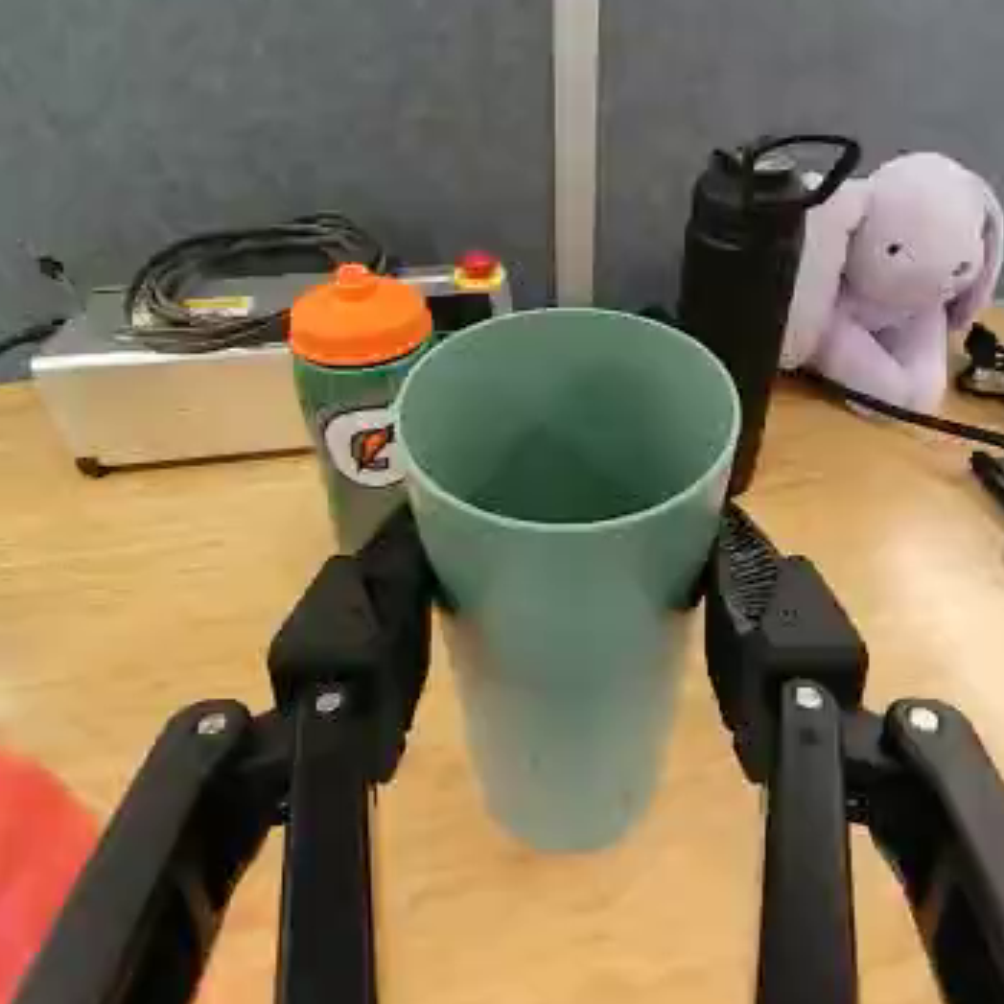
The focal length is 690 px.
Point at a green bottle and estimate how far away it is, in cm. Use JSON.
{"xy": [366, 421], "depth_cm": 33.9}
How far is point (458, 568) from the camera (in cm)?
14.8
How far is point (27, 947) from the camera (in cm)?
20.5
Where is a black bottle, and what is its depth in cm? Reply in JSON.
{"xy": [740, 303], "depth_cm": 42.2}
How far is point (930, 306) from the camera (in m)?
0.562
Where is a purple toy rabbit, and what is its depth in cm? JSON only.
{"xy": [907, 263], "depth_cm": 53.4}
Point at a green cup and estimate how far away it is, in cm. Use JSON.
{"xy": [568, 680], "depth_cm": 15.8}
